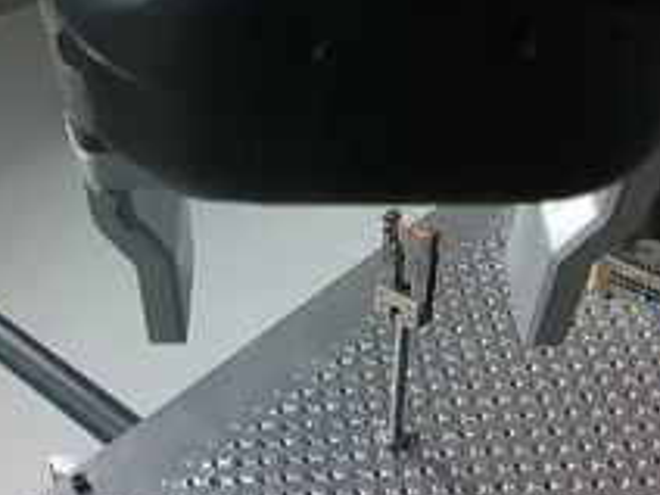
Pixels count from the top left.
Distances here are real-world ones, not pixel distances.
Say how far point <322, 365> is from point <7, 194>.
1.56 m
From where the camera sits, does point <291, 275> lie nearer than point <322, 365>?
no
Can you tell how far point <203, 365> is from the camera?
1.67 m
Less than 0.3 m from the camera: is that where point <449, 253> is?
no
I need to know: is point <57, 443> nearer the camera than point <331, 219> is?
yes
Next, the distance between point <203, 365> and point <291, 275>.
0.29 m
